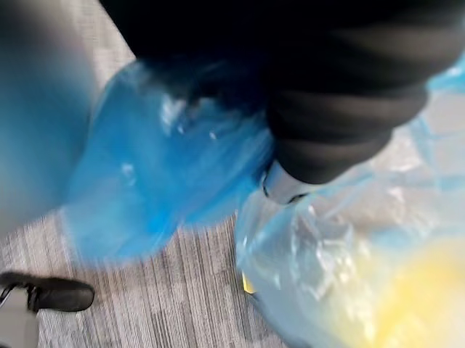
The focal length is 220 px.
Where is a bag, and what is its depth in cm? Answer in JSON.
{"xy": [175, 166], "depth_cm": 8.7}
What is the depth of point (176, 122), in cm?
7.6
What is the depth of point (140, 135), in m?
0.079
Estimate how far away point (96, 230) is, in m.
0.109
